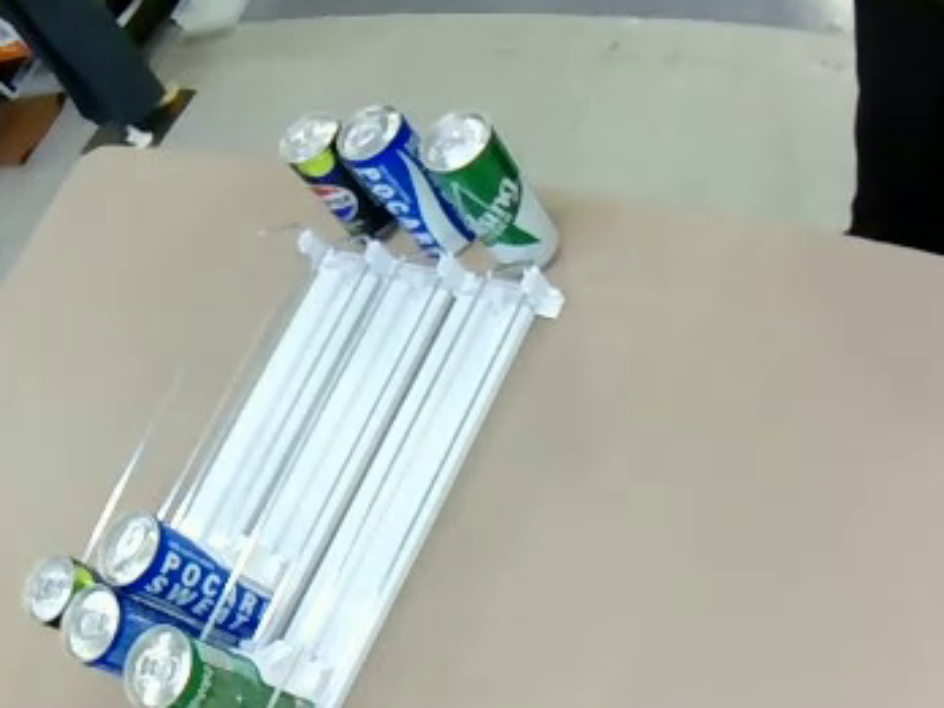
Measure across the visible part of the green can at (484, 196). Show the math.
Physical size ≈ 5.1 cm
Opposite edges: (458, 213), (520, 174)
Size in pixels = √((520 - 458)² + (213 - 174)²) = 73 px
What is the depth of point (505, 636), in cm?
61.3
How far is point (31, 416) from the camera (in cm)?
97.8
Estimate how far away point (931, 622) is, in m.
0.480
